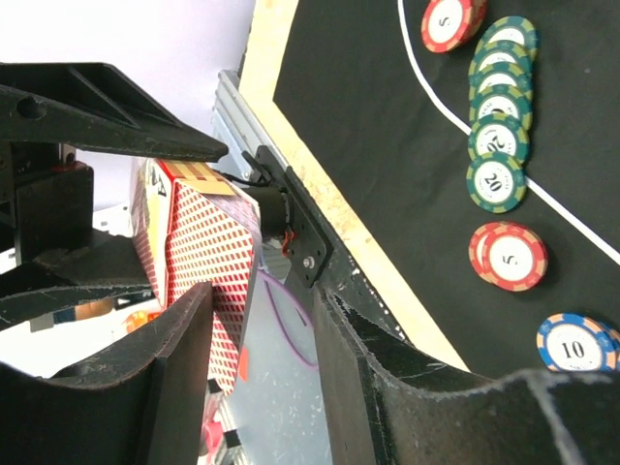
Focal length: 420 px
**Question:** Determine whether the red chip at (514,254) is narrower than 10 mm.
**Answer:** no

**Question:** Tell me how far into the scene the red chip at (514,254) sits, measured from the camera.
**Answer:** 24.9 cm from the camera.

